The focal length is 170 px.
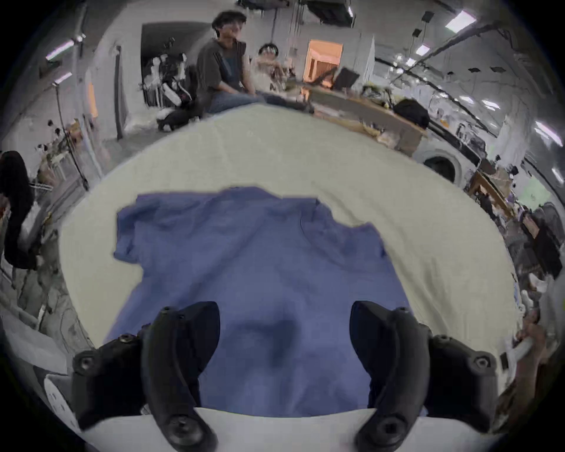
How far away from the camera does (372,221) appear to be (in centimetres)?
28.0

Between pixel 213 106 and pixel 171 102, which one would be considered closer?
pixel 213 106

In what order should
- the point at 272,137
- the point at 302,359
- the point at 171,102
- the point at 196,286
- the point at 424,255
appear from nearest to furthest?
the point at 302,359 < the point at 196,286 < the point at 424,255 < the point at 272,137 < the point at 171,102

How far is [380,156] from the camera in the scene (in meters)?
0.538

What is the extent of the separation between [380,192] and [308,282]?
0.298m

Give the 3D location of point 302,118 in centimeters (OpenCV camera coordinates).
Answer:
(9.3, -51.9, 69.2)

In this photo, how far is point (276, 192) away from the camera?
0.289 meters

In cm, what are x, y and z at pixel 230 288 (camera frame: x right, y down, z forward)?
(-5.6, 6.7, 16.7)

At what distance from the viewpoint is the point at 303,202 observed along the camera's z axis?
10.37 inches

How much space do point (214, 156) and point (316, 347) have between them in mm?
399

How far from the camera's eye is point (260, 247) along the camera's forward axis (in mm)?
209

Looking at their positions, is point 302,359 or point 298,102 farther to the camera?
point 298,102

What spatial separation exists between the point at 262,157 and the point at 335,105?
0.965 meters

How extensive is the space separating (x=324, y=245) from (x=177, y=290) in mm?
196

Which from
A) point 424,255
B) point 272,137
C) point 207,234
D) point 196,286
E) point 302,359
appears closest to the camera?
point 302,359

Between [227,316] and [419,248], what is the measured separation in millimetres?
347

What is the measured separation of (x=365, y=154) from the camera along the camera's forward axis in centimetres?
50.3

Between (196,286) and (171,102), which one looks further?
(171,102)

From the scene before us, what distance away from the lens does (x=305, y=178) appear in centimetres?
32.9

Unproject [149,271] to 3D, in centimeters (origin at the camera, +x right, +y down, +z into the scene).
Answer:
(-16.4, 5.6, 16.0)

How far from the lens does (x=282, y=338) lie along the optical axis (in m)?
0.143

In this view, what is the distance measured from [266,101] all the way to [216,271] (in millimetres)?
1077

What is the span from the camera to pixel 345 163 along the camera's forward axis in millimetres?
415
